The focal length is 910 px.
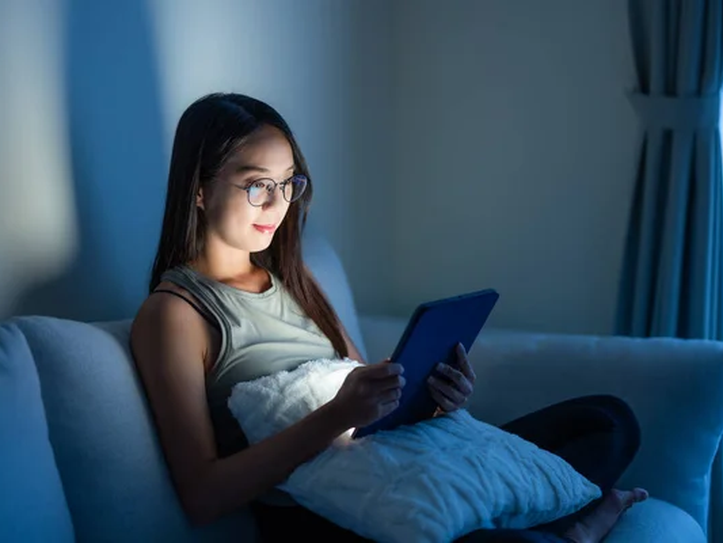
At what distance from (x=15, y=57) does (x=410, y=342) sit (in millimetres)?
786

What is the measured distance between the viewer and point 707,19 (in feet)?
6.95

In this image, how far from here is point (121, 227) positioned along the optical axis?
1.71 meters

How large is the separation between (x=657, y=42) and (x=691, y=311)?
0.64 meters

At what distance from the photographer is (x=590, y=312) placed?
2.47m

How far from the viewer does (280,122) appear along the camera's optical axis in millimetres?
1523

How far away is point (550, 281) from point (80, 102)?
1.41 metres

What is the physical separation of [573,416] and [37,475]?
904mm

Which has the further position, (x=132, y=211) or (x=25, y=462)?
(x=132, y=211)

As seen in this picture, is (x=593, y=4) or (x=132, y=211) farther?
(x=593, y=4)

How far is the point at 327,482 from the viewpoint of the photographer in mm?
1229

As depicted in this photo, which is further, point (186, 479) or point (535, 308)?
point (535, 308)

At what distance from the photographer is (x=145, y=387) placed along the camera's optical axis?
52.9 inches

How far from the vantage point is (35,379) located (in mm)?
1166

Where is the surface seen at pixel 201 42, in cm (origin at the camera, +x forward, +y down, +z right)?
(187, -47, -33)

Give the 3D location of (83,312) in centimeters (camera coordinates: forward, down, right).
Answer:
(162, 7, -50)

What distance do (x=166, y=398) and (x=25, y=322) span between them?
0.73 ft

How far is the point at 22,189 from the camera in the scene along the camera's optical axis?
4.86 ft

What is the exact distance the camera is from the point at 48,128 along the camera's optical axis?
1.52m

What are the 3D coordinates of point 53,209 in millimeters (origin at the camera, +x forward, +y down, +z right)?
(1541, -105, -523)

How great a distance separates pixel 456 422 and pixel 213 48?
980mm

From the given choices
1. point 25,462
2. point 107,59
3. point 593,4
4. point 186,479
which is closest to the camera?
point 25,462

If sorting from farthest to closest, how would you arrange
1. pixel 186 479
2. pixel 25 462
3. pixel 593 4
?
pixel 593 4 → pixel 186 479 → pixel 25 462
